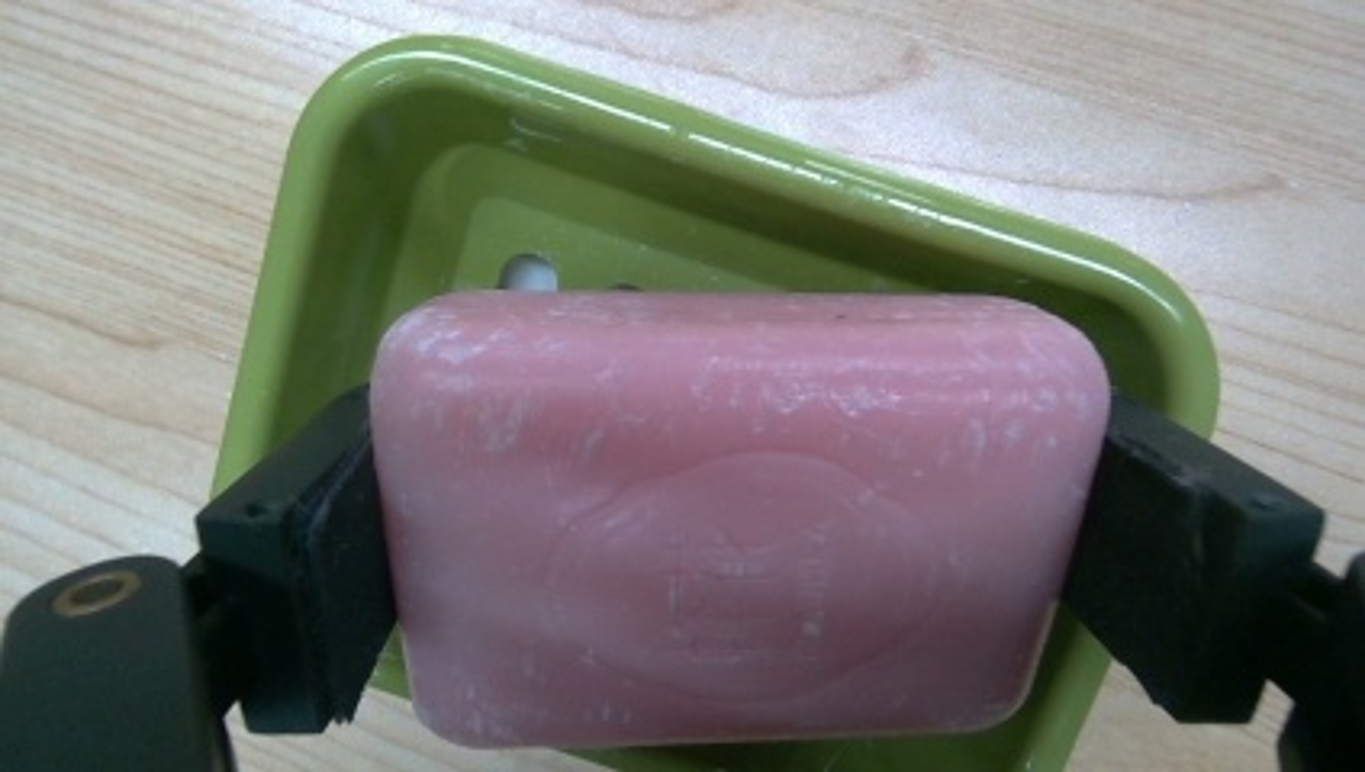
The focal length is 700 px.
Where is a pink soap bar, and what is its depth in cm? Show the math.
Location: (735, 490)
Endpoints: (387, 519), (1076, 519)
Apparent size = 1076 - 387 = 689 px
Actual size: about 7.0 cm
Distance from the camera = focal length * actual size / apparent size = 700 * 7.0 / 689 = 7.1 cm
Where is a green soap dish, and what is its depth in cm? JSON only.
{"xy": [474, 156], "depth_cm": 11.2}
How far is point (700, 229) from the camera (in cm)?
11.2
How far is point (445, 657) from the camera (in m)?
0.073
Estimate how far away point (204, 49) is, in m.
0.126
